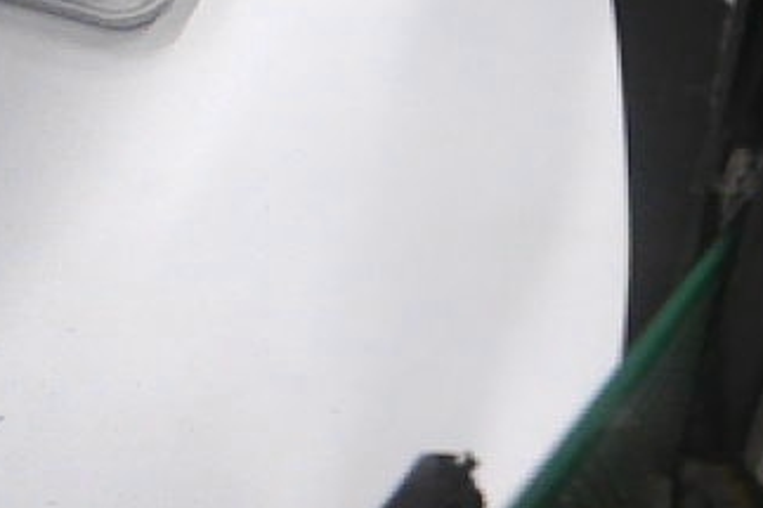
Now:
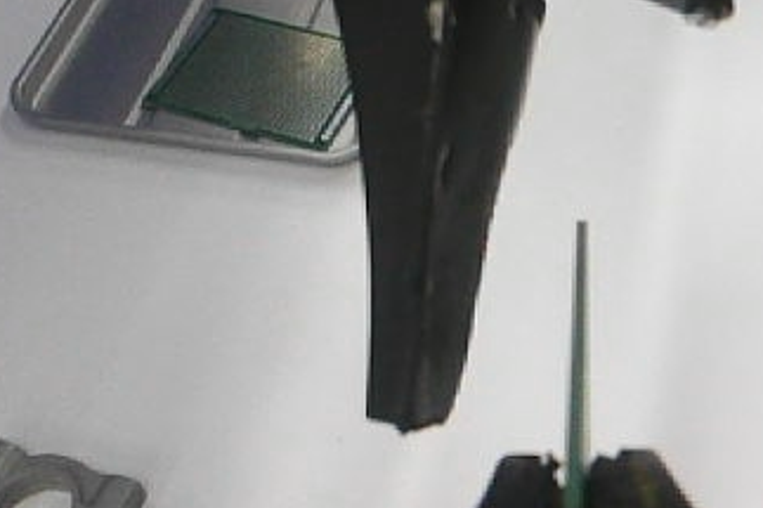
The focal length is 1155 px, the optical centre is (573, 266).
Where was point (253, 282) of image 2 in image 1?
[1, 144]
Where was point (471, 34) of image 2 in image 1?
moved
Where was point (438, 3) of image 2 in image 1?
moved
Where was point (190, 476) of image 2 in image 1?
out of view
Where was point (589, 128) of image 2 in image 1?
[413, 28]
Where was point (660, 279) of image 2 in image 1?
[464, 198]
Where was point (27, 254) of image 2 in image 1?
out of view
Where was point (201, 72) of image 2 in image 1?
out of view
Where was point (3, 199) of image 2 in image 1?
out of view
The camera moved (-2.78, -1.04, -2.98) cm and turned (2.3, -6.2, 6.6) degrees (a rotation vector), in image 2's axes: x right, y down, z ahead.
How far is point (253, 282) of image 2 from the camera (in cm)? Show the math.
In image 1: (1, 144)
Lens distortion: small
Without the rotation = (1, 144) rotated by (-2.3, 6.2, -6.6) degrees = (143, 251)
Parallax in x = 143 - 253 = -110 px
Pixels from centre = 143 - 573 = -430 px
Depth = (focal length * move right - pixels from centre * move ahead) / parallax = (1155 * (-2.78) - (-430) * (-2.98)) / (-110) = (-3210.9 - 1281.4) / (-110) = -4492.3 / (-110) = 40.8 cm
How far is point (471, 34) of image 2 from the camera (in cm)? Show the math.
In image 1: it moved, so can't triangulate
Estimated depth: about 14.9 cm
